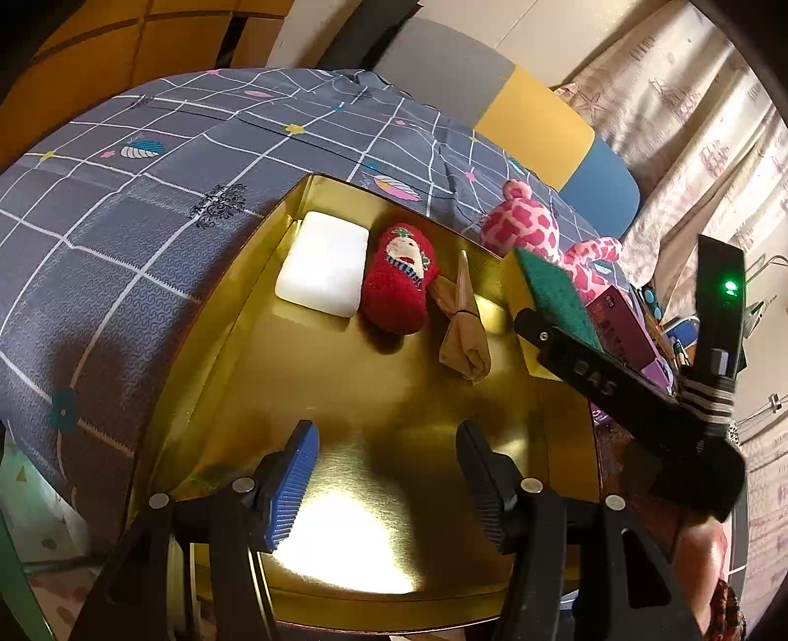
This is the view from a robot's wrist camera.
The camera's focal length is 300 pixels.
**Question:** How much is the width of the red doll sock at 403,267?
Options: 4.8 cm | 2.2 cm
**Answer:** 4.8 cm

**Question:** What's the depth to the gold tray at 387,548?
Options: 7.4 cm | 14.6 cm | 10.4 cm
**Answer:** 14.6 cm

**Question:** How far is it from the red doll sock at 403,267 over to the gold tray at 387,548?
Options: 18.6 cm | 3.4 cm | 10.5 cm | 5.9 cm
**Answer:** 18.6 cm

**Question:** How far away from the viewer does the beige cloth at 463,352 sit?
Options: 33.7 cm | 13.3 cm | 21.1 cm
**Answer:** 21.1 cm

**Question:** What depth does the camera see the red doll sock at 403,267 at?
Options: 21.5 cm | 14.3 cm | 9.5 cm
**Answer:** 21.5 cm

